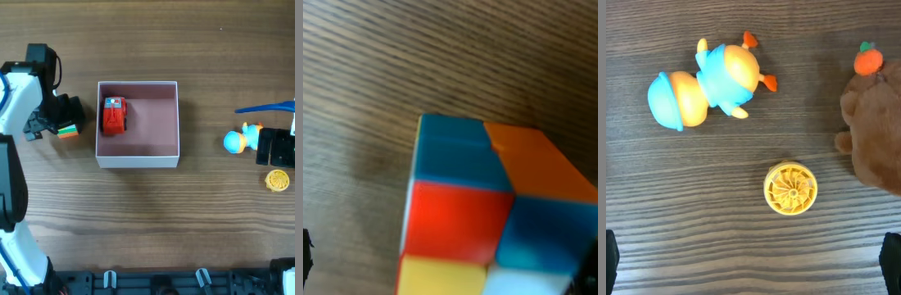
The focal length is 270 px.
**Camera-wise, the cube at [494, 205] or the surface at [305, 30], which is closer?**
the cube at [494, 205]

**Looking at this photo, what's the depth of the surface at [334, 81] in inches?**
3.9 inches

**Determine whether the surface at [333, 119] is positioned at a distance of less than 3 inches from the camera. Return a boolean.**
false

